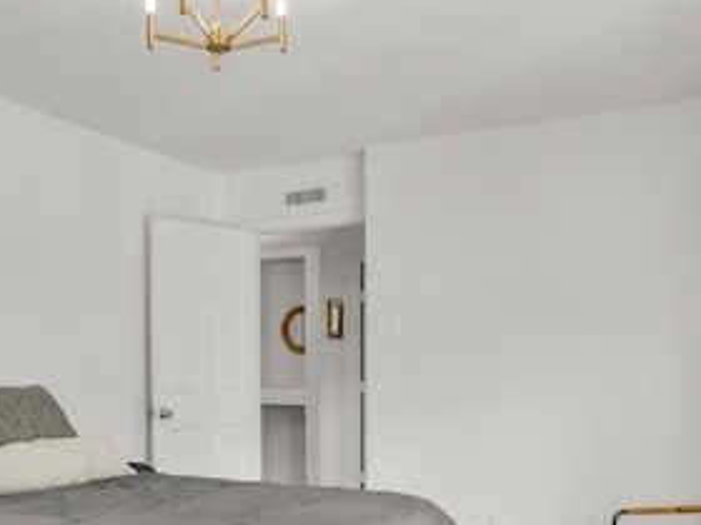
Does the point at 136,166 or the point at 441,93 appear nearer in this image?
the point at 441,93

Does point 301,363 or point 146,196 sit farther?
point 301,363

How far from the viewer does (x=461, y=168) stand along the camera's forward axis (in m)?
4.76

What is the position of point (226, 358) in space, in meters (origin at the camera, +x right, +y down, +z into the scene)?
(-0.76, 0.60, 5.21)

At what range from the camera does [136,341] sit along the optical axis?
187 inches

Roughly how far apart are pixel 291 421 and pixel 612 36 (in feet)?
14.7

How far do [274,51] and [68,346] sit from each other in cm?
183

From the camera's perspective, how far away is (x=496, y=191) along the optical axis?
4668mm

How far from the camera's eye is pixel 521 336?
4504 millimetres

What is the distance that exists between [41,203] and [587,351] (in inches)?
110

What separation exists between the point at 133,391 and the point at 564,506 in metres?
2.37

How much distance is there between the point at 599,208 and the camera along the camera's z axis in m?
4.42

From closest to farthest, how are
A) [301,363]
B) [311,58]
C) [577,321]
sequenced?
[311,58] < [577,321] < [301,363]

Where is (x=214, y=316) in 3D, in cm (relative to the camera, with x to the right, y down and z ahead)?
(-82, 33, 515)

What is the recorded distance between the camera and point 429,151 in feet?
15.9

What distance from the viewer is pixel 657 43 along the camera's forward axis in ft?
11.8

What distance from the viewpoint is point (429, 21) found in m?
3.33

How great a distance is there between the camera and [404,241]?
485 cm

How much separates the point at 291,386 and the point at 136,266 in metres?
2.55

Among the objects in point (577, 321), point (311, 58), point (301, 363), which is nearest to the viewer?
point (311, 58)

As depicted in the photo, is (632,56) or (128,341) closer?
(632,56)

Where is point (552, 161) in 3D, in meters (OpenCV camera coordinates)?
(1.01, -0.49, 4.55)

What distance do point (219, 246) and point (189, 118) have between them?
3.27ft
